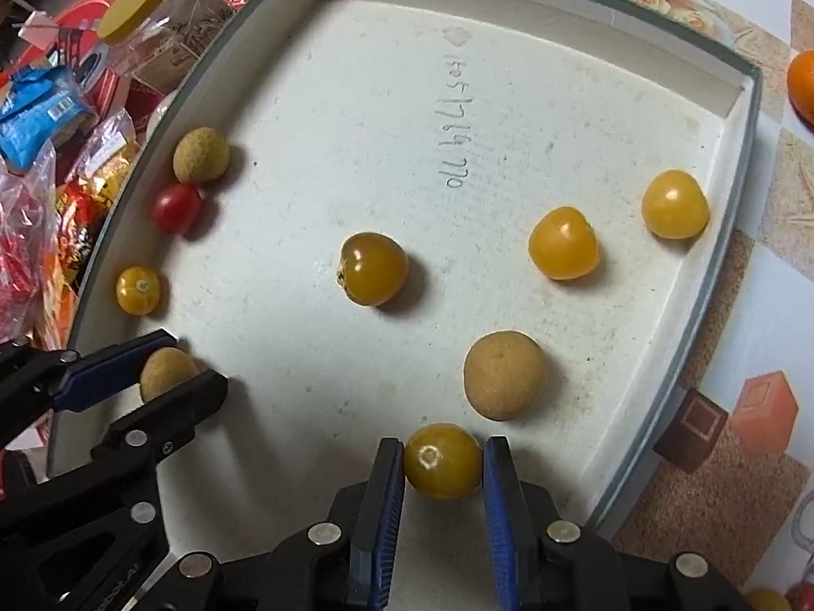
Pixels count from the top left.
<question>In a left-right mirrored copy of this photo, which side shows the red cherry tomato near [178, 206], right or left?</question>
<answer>Right</answer>
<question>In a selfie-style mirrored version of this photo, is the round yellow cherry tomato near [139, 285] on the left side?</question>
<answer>No</answer>
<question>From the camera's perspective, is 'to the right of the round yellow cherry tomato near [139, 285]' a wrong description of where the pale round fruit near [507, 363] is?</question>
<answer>No</answer>
